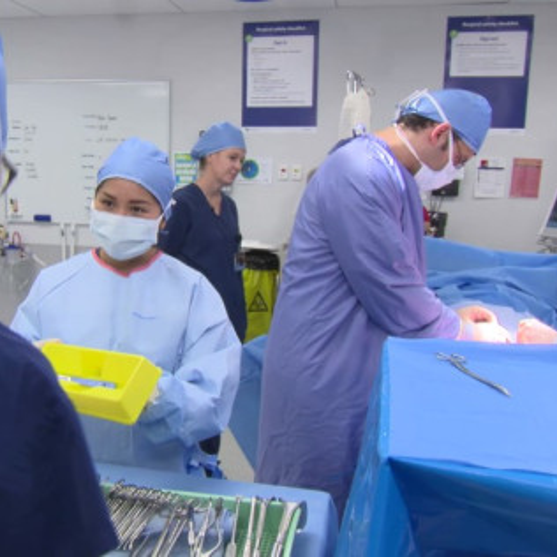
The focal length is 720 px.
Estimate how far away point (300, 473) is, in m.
2.06
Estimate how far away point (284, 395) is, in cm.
207.6
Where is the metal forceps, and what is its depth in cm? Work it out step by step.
Location: (471, 374)
Opposite edges: (436, 353), (510, 397)
Size in the image = √((510 − 436)² + (397 − 353)²) = 86 px
True size ≈ 14.2 cm
Depth = focal length × true size / size in the image = 720 × 14.2 / 86 = 118.9 cm
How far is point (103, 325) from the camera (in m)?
1.71
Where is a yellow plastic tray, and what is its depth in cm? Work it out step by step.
Location: (103, 381)
Opposite edges: (43, 353), (147, 397)
Size in the image = √((147 − 43)² + (397 − 353)²) = 113 px
True size ≈ 21.7 cm
Depth = focal length × true size / size in the image = 720 × 21.7 / 113 = 138.3 cm
